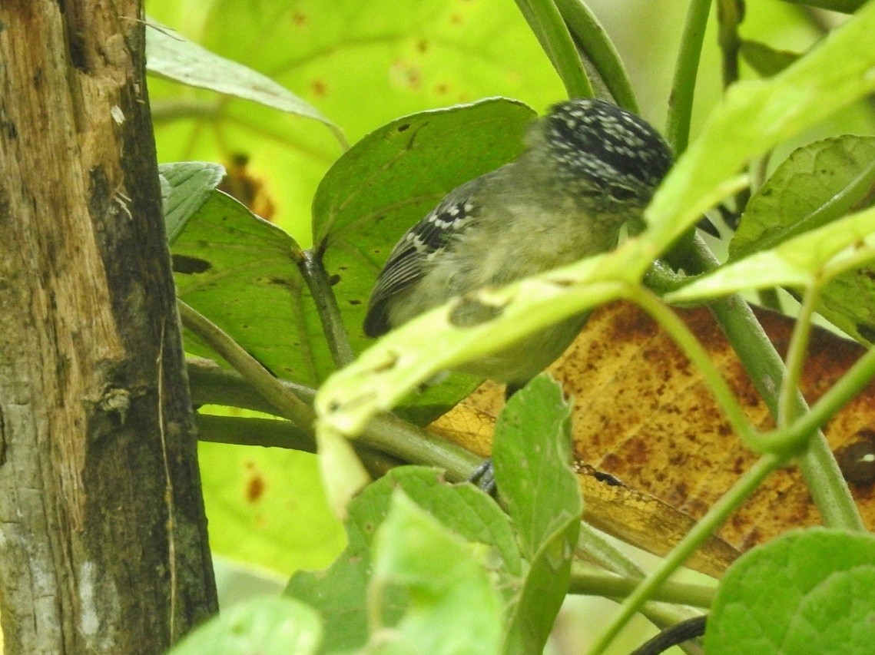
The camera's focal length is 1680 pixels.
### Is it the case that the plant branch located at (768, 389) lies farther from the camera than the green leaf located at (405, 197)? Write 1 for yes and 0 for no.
0

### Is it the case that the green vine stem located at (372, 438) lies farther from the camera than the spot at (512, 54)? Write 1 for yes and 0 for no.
0

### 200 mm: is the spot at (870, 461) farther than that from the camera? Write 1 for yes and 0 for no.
1

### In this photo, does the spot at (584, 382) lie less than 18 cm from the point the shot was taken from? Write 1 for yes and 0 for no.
0

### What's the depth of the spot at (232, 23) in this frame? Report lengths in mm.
Roughly 464 mm.

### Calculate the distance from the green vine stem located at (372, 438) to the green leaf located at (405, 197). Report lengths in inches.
They're about 3.0 in apart.

